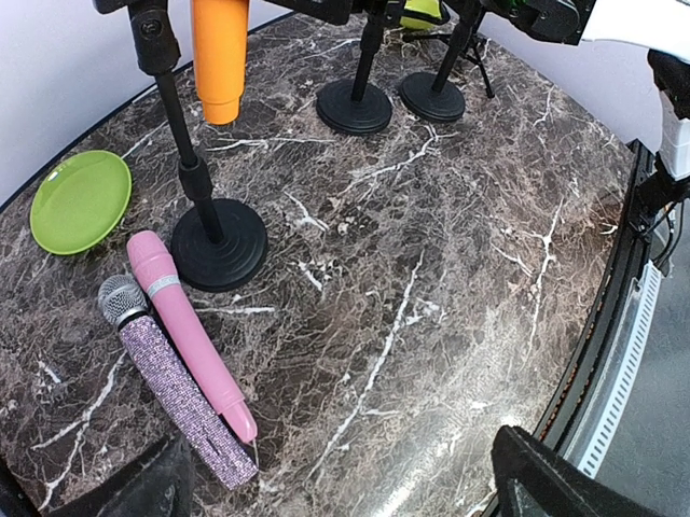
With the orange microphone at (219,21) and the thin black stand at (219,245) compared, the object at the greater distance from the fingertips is the thin black stand.
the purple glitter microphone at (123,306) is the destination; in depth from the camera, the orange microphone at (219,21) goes farther
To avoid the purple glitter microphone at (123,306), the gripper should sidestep right.
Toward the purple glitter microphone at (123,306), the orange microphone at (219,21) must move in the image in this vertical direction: down.
